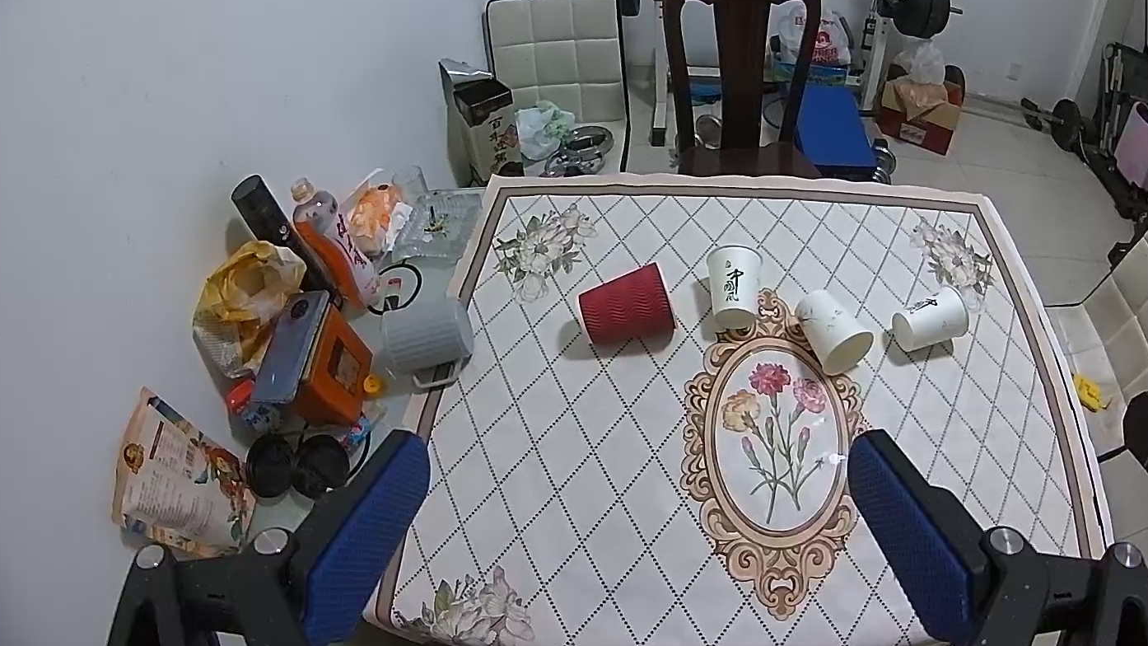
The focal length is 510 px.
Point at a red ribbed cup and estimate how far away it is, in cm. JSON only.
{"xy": [626, 305], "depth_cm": 58.3}
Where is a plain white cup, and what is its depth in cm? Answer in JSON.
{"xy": [836, 332], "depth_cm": 54.5}
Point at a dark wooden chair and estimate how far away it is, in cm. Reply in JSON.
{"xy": [745, 72], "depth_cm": 125.3}
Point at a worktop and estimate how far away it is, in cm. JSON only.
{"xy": [552, 468], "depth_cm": 52.8}
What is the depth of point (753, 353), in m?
0.61
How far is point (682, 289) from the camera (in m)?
0.68
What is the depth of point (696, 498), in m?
0.50
